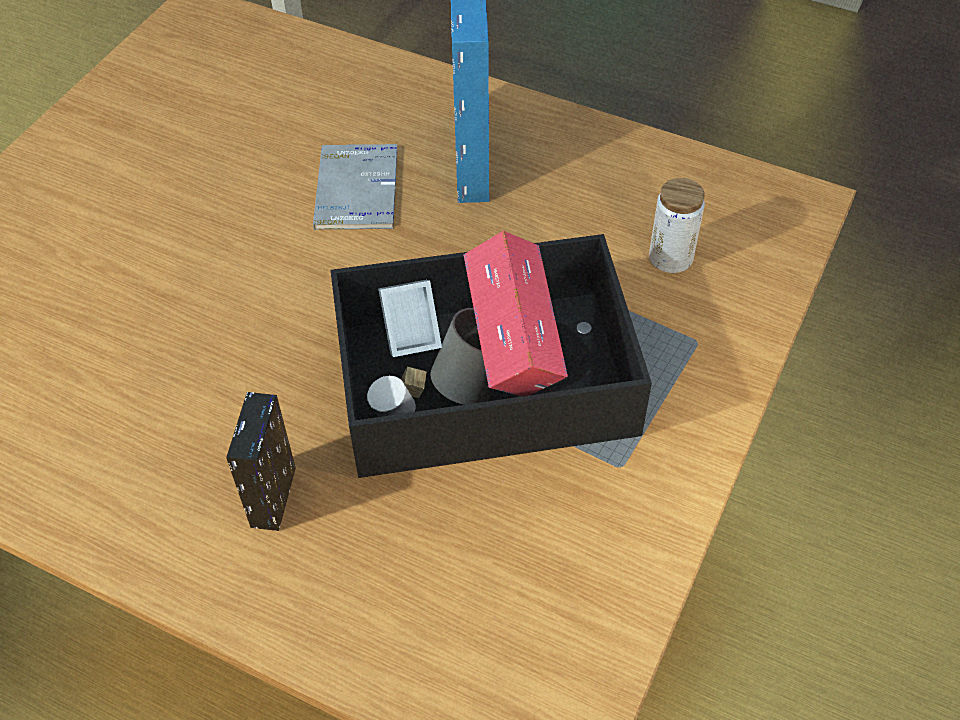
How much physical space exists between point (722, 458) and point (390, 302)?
485mm

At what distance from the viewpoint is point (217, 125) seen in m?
1.906

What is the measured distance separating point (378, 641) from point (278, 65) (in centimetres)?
109.4

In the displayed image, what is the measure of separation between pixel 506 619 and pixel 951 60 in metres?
2.251

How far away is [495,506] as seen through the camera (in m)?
1.460

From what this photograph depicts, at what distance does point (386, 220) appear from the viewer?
1.753 meters

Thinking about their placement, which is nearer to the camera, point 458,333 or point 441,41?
point 458,333

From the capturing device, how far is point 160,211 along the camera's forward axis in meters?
1.786

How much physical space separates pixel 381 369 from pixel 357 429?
20.4 centimetres

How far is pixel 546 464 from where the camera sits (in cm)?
149.7

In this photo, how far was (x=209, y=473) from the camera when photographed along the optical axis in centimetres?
149.4

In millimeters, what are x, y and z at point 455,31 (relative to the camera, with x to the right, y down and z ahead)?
(-34, -449, 1561)

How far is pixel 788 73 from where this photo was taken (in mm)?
2919

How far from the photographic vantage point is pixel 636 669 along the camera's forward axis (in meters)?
1.327

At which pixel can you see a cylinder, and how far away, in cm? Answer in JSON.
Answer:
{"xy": [390, 397], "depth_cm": 147.8}

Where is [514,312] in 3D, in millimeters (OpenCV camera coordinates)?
(43, -59, 1408)

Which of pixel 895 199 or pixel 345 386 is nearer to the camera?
pixel 345 386

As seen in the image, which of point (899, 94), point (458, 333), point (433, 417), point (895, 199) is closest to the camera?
point (433, 417)
